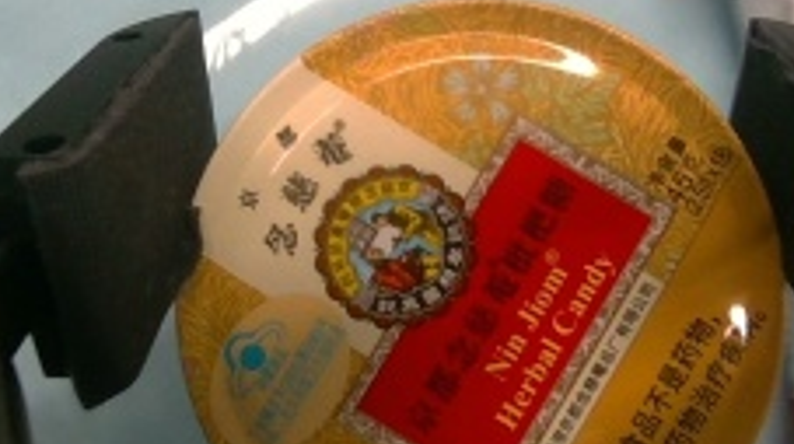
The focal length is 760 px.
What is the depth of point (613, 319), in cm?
7.8
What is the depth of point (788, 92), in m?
0.084
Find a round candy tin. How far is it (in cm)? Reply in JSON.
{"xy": [477, 302], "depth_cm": 7.9}
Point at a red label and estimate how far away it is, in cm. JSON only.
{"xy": [459, 389], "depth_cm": 7.8}
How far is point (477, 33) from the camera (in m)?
0.081
